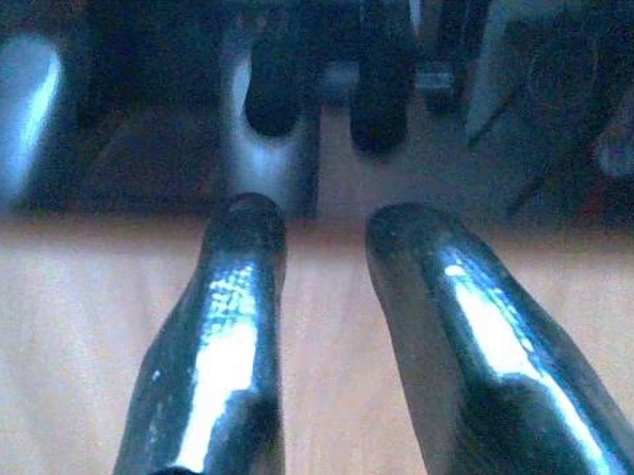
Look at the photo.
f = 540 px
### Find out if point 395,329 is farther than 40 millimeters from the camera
yes

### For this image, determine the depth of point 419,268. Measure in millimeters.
73 millimeters

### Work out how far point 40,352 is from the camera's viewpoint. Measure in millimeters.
202 millimeters

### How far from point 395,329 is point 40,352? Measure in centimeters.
17.1 centimeters

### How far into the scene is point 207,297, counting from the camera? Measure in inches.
2.5 inches

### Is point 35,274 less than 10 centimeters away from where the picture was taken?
no

